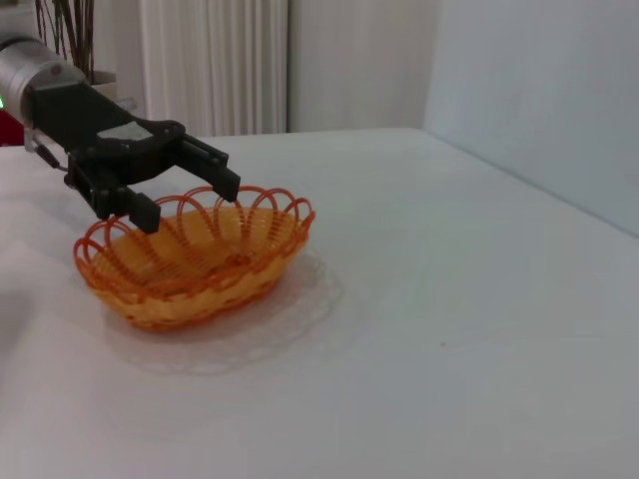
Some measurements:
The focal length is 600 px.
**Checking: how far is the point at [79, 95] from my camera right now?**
Close to 423 mm.

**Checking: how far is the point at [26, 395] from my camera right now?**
Close to 300 mm.

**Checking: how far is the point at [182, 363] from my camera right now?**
Close to 328 mm.

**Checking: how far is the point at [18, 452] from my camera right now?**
Close to 266 mm.

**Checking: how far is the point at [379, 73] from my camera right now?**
Close to 1296 mm.

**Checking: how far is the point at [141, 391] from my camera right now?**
Close to 306 mm.

